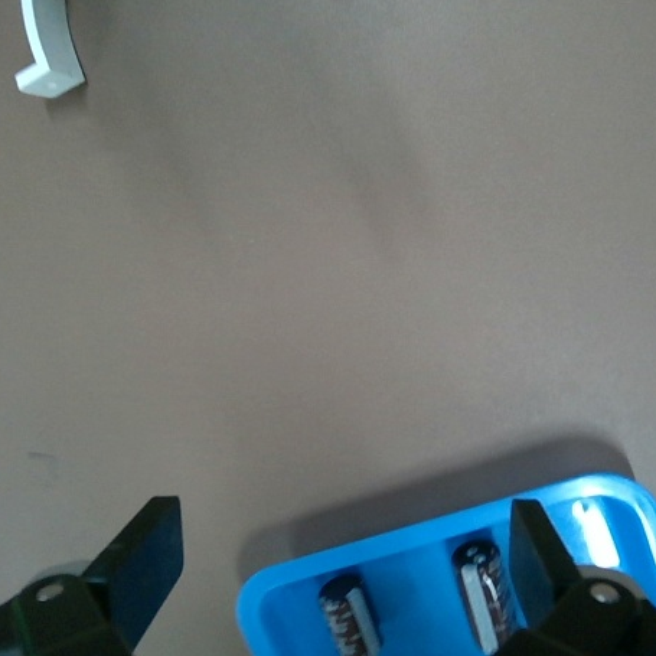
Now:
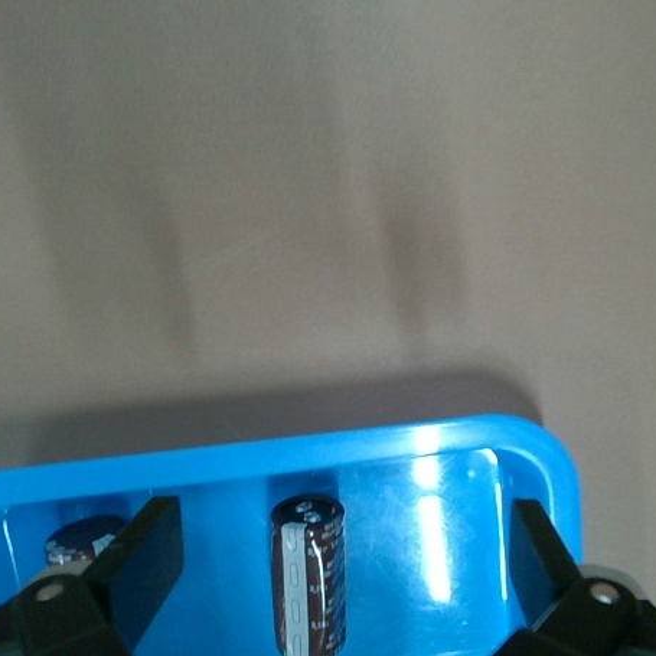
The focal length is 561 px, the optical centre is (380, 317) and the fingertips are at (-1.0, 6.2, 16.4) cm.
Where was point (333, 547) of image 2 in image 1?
[498, 576]
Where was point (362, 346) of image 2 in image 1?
[487, 438]
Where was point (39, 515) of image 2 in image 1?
[308, 583]
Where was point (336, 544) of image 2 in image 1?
[500, 573]
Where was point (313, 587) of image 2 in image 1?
[491, 604]
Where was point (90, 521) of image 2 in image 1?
[338, 580]
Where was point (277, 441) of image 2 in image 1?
[446, 519]
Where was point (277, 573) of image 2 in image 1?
[464, 598]
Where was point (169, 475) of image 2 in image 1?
[380, 549]
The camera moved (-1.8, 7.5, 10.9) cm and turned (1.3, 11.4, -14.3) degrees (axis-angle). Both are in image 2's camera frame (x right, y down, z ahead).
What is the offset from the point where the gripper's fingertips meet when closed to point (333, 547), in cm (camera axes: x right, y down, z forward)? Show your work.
Same point in image 1: (498, 576)
Lens distortion: too large to triangulate
Depth ≈ 22.0 cm
Right of the camera = (x - centre x) · depth / focal length = (333 - 380) · 22.0 / 561 = -1.8 cm
Down from the camera = (y - centre y) · depth / focal length = (547 - 317) · 22.0 / 561 = 9.0 cm
From the fingertips = (right, down, depth) - fingertips = (-1.8, 9.0, 22.0) - (-1.0, 6.2, 16.4) = (-0.8, 2.8, 5.6) cm
Between the fingers? no
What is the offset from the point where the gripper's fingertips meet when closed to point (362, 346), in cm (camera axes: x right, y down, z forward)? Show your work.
Same point in image 1: (487, 438)
Lens distortion: small
Corrected for the turn = (487, 438) rotated by (-1.3, -11.4, 14.3) degrees = (341, 458)
Shift in y = 458 - 346 = 112 px
Pixels from centre = 458 - 317 = 141 px
Depth = (focal length · move down - pixels from centre · move ahead) / shift = (561 · 7.5 - 141 · 10.9) / 112 = (4207.5 - 1536.9) / 112 = 2670.6 / 112 = 23.8 cm
Right of the camera = (x - centre x) · depth / focal length = (362 - 380) · 23.8 / 561 = -0.8 cm
Down from the camera = (y - centre y) · depth / focal length = (346 - 317) · 23.8 / 561 = 1.2 cm
From the fingertips = (right, down, depth) - fingertips = (-0.8, 1.2, 23.8) - (-1.0, 6.2, 16.4) = (0.2, -5.0, 7.4) cm
Between the fingers? no
